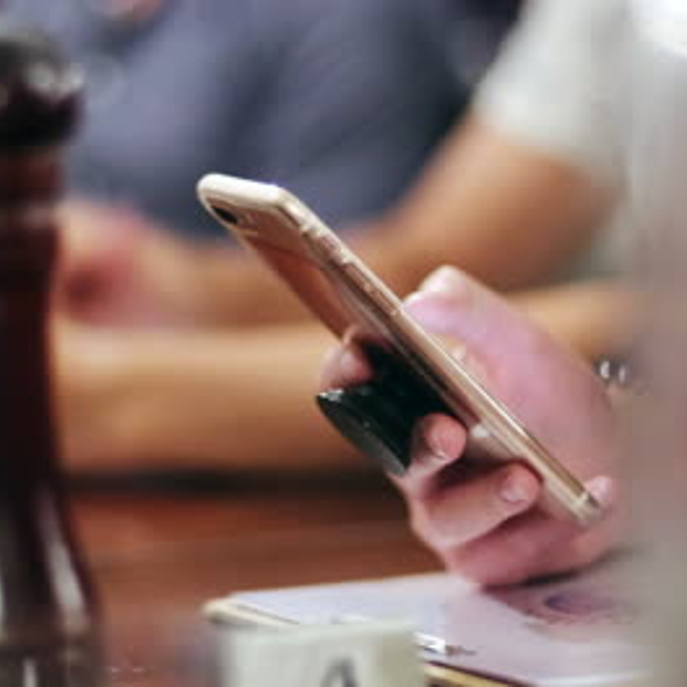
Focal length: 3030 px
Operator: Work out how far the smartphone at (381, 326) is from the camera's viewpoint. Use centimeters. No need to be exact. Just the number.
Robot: 79
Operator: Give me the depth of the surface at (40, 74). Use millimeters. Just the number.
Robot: 706
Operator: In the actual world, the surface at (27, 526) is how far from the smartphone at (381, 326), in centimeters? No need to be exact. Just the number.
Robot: 13
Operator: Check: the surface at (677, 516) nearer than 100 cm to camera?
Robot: Yep
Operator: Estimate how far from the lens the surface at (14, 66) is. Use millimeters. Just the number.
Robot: 703
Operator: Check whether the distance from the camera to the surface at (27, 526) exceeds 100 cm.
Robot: Nope
